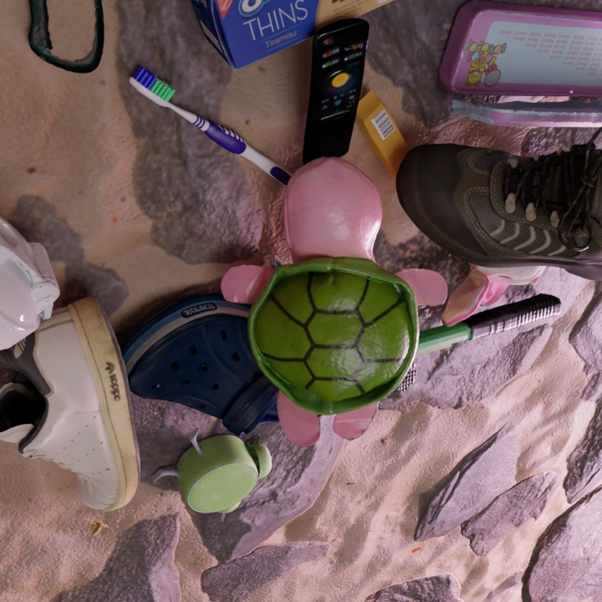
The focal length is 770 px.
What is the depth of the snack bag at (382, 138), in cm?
64.1
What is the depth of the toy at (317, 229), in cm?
62.4
